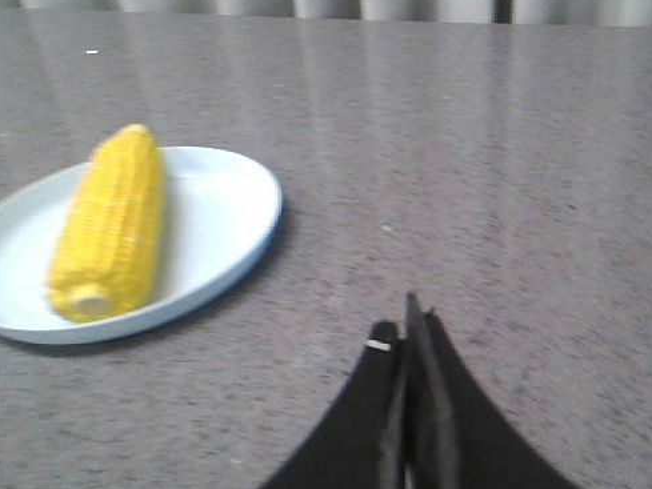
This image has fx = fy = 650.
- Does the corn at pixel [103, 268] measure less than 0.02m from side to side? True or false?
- False.
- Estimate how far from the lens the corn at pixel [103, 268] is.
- About 0.326m.
